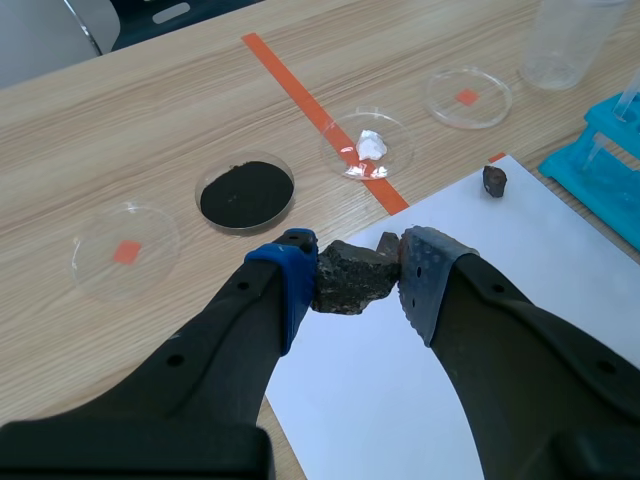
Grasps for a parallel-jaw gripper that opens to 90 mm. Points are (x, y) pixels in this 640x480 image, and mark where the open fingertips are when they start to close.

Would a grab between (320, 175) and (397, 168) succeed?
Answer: No

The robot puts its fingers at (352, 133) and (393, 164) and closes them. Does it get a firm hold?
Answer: Yes

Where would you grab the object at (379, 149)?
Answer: [[347, 165], [385, 133]]

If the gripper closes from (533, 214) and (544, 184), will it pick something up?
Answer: No

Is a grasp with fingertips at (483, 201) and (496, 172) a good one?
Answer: Yes

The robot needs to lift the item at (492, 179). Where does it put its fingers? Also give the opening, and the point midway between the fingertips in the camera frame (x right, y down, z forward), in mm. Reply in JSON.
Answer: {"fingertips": [[465, 196], [505, 169]], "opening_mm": 52, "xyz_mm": [145, -58, 350]}

